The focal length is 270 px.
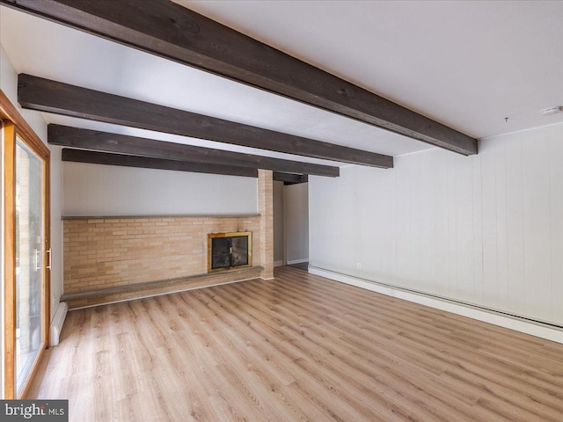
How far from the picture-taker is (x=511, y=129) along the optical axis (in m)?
3.35

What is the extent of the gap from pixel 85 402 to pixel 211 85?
9.02 feet

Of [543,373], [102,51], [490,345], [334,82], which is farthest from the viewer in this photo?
[490,345]

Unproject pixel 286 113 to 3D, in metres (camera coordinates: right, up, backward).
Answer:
(0.05, 1.01, -2.76)

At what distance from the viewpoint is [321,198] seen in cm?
662

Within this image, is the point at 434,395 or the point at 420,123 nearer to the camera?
the point at 434,395

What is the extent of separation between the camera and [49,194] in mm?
3211

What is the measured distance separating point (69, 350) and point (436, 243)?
5154mm

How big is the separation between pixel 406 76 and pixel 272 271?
16.4 ft

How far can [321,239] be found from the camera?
663 cm

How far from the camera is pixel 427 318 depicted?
3.78m

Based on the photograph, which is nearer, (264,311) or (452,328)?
(452,328)

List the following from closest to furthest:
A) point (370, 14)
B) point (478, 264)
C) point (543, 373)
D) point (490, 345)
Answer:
1. point (370, 14)
2. point (543, 373)
3. point (490, 345)
4. point (478, 264)

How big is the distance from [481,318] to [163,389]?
4.05 meters

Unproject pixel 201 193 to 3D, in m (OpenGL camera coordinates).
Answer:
(-1.70, 0.36, -5.64)

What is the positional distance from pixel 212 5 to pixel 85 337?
3.86 m

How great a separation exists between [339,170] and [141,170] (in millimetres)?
4111

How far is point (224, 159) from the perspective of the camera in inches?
176

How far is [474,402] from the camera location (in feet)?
6.92

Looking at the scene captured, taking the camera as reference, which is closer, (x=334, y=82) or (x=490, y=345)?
(x=334, y=82)

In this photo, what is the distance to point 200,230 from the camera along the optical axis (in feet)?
18.2

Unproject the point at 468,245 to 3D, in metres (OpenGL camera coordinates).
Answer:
(2.75, -0.51, -3.92)

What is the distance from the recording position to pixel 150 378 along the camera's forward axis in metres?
2.44
